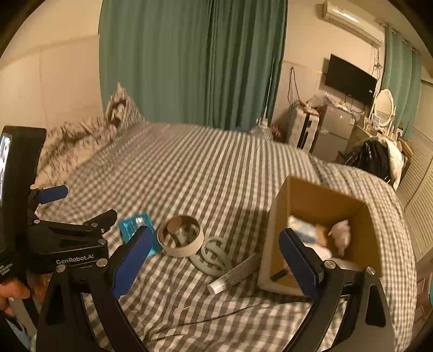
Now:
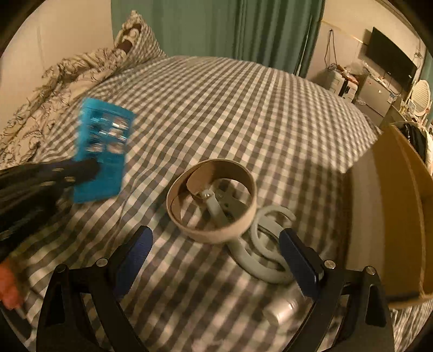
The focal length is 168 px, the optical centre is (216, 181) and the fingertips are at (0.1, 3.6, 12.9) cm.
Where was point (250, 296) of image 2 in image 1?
[202, 282]
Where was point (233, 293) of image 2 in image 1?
[193, 281]
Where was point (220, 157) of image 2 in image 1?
[184, 212]
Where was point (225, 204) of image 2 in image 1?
[187, 237]
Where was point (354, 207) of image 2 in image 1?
[266, 232]
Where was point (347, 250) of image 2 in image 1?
[261, 257]
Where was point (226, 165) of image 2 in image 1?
[187, 218]
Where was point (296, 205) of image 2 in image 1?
[229, 235]
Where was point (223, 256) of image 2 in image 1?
[187, 263]
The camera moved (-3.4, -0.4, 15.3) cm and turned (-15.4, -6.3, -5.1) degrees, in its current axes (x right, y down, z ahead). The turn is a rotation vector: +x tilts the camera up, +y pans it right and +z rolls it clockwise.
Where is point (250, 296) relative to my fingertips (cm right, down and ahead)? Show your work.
Match in image 1: (202, 282)
Lens distortion: large, but it has little effect on this depth
With the camera's turn undone = (202, 282) rotated by (15.4, 6.3, 5.1) degrees = (215, 227)
Disparity in y = 227 - 296 = -69 px
Pixels from centre = 227 - 181 = 46 px
Depth = (focal length × move down - pixels from centre × move ahead) / disparity = (168 × (-0.4) - 46 × 15.3) / (-69) = (-67.2 - 703.8) / (-69) = -771 / (-69) = 11.2 cm
Right of the camera ≈ 2.8 cm
Down from the camera ≈ 9.4 cm
Offset = (right, down, depth) - fingertips = (2.8, 9.4, 11.2) - (0.1, 3.6, 12.9) = (2.7, 5.8, -1.7) cm
Would closing now pinch that exact spot? no
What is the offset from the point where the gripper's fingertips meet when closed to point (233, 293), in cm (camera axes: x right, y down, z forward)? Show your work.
Match in image 1: (193, 281)
Lens distortion: too large to triangulate
Depth ≈ 11.9 cm
Right of the camera ≈ 1.5 cm
Down from the camera ≈ 9.5 cm
Offset = (right, down, depth) - fingertips = (1.5, 9.5, 11.9) - (0.1, 3.6, 12.9) = (1.4, 5.9, -1.0) cm
Would closing now pinch that exact spot? no
